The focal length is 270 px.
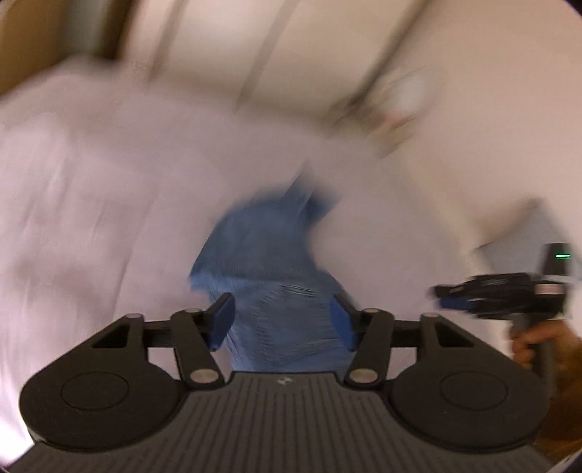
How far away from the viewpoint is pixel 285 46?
5.974 ft

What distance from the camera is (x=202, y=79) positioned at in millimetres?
1946

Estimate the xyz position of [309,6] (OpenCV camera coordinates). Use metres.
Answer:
(0.178, -1.779, 1.563)

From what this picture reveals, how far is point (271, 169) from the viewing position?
3.520ft

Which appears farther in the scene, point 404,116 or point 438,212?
point 404,116

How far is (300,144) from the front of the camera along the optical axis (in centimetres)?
129.9

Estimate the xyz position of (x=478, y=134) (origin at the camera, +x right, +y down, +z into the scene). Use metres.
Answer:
(1.131, -0.584, 1.228)

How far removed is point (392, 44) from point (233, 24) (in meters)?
1.343

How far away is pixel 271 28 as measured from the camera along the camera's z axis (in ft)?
5.575

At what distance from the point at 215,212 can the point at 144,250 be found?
9.92 inches

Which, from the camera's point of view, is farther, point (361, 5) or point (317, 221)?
point (361, 5)

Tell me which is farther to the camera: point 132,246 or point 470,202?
point 470,202

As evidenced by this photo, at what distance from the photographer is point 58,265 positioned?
1.525ft

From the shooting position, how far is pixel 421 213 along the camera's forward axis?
129.2 cm

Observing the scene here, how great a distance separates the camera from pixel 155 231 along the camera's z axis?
2.187 feet

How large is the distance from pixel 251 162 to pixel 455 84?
1.522m

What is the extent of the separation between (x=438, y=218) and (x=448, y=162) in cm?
46.3

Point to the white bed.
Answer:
[91, 218]
